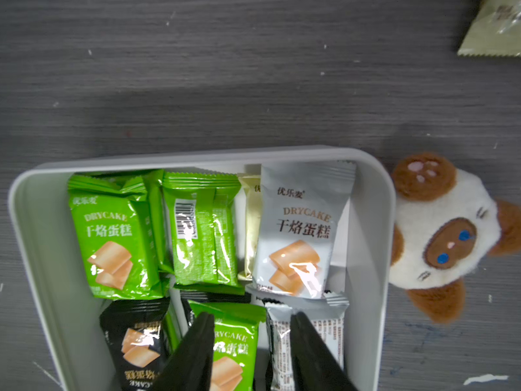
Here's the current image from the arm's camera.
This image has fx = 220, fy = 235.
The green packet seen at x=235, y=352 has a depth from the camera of 146 mm.
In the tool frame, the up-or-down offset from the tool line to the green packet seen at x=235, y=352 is 64 mm down.
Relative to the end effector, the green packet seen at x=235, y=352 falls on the left.
